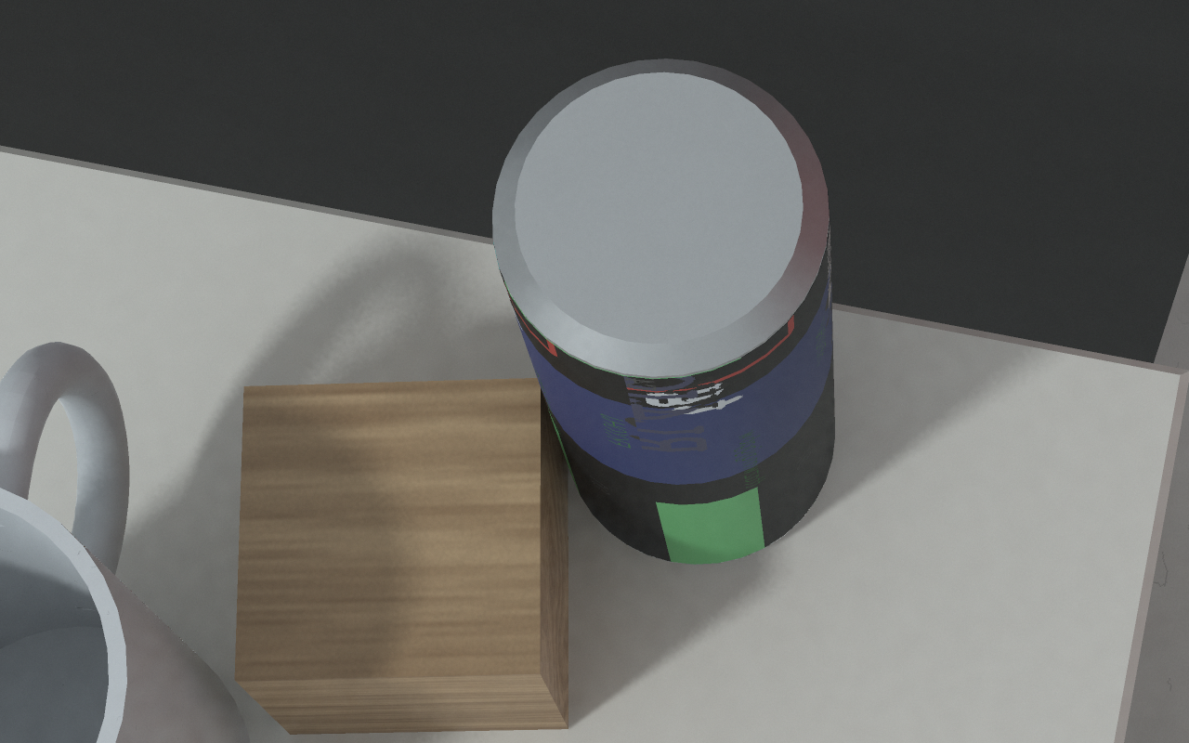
true distance the cube near 403,557 to the can near 676,303 (mm): 98
less depth (the cube near 403,557 vs the can near 676,303): can
the spot at pixel 581,667 observed depth (mm): 580
measured depth of the spot at pixel 981,215 (mm): 944
depth order the spot at pixel 1171,535 vs the spot at pixel 823,480 - farther: spot at pixel 1171,535
the spot at pixel 680,527 z-depth (mm): 551
sensor-to-spot at pixel 639,102 distance (mm): 469
camera-to-spot at pixel 807,232 distance (mm): 462
